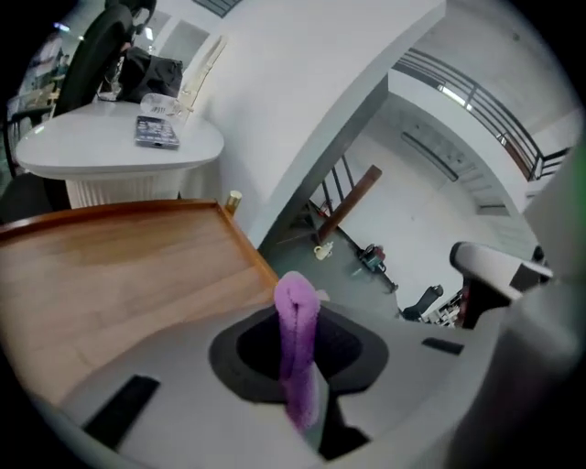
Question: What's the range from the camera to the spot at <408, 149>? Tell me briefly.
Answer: 1.84 m.

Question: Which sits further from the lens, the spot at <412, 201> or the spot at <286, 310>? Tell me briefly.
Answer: the spot at <412, 201>

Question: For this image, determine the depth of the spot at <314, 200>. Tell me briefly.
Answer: Roughly 3.10 m from the viewpoint.

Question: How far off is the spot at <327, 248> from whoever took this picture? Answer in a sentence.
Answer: Its depth is about 1.63 m.

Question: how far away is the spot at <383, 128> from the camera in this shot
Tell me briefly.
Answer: 1.97 m or so.

